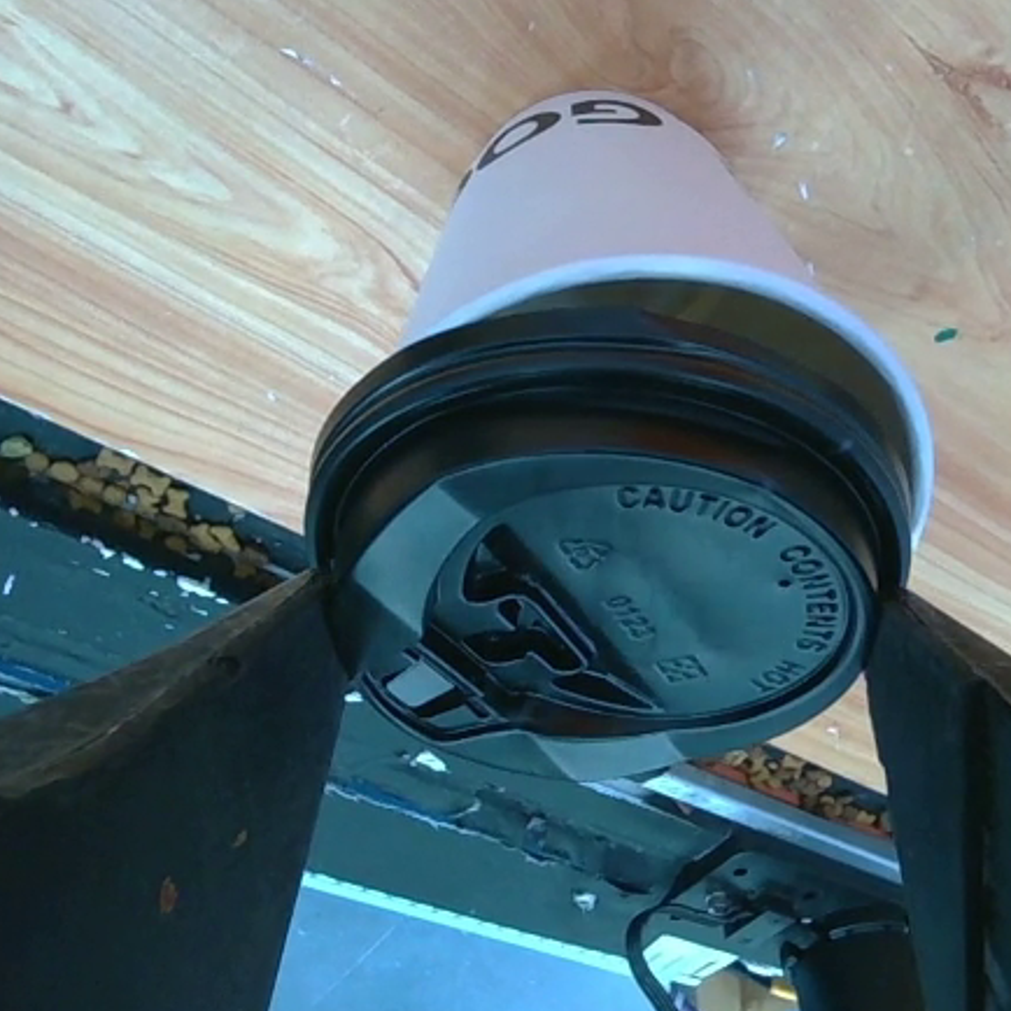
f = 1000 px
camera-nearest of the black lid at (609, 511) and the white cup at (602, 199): The black lid.
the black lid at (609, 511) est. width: 3 inches.
